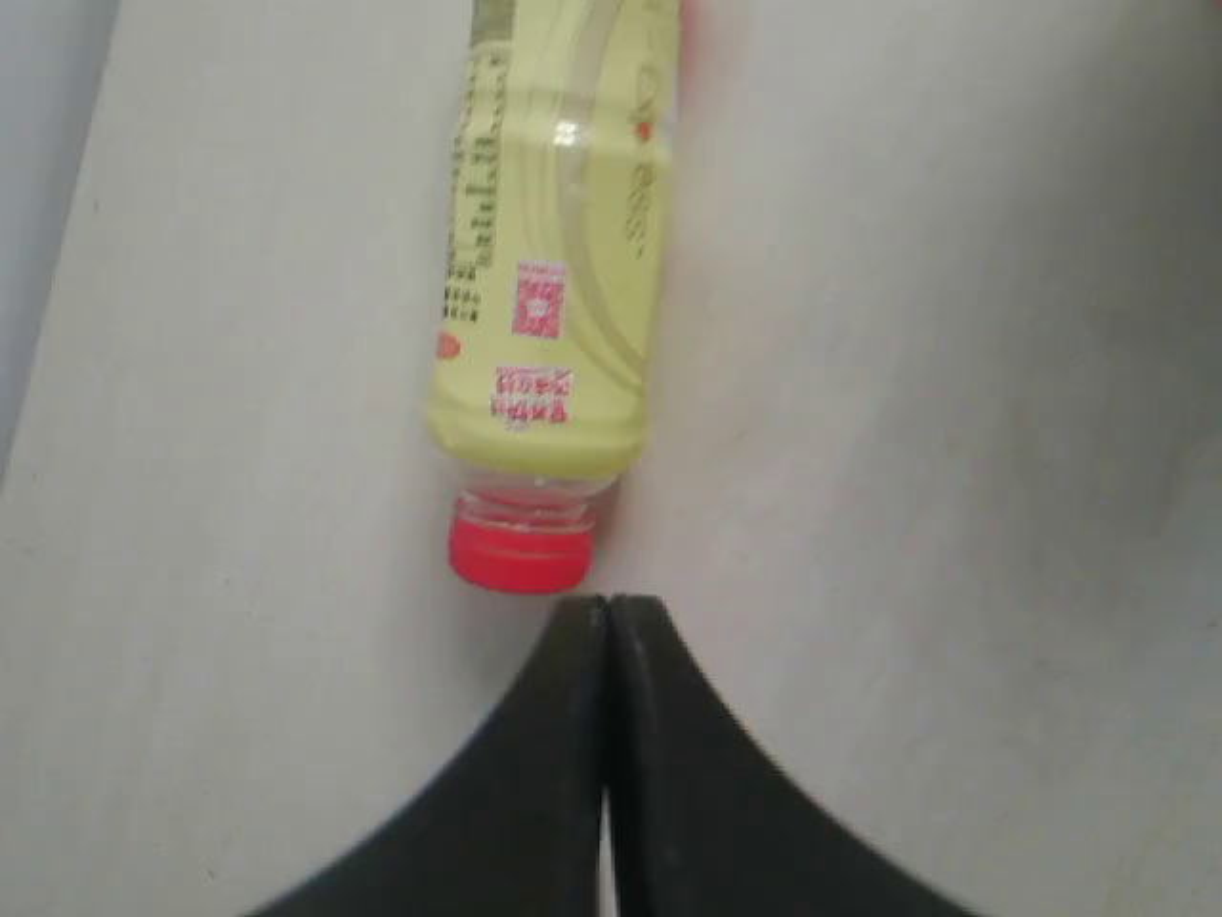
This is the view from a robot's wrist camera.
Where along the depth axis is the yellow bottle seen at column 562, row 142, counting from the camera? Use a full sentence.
The yellow bottle seen at column 562, row 142 lies at roughly 23 cm from the camera.

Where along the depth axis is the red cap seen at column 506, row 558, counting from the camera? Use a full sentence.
The red cap seen at column 506, row 558 lies at roughly 25 cm from the camera.

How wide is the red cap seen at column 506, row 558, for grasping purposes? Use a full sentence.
To grasp the red cap seen at column 506, row 558, the gripper must open about 2 cm.

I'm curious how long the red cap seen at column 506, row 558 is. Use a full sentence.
The longest measurement of the red cap seen at column 506, row 558 is around 4 cm.

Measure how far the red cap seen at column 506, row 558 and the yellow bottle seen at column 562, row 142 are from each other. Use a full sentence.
The Euclidean distance from the red cap seen at column 506, row 558 to the yellow bottle seen at column 562, row 142 measures 11 cm.

